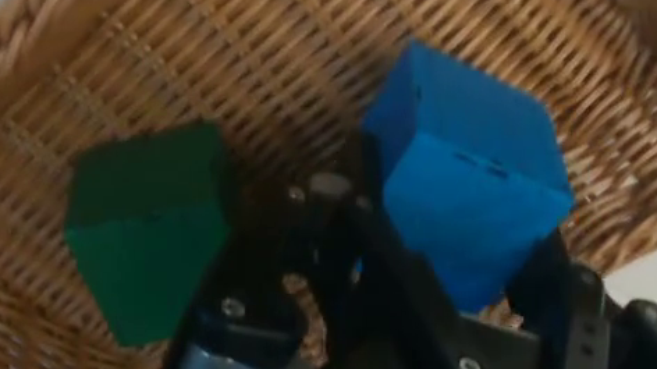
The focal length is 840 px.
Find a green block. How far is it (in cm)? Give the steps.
Position in the image: (145, 224)
Endpoints: (74, 256), (232, 219)
Size in pixels = √((232 − 74)² + (256 − 219)²) = 162 px
Real size ≈ 4.9 cm
Distance = focal length × real size ÷ size in pixels = 840 × 4.9 ÷ 162 = 25.4 cm
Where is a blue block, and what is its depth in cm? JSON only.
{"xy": [469, 169], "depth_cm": 21.0}
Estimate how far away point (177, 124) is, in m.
0.290
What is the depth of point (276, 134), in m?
0.295
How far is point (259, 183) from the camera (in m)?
0.307
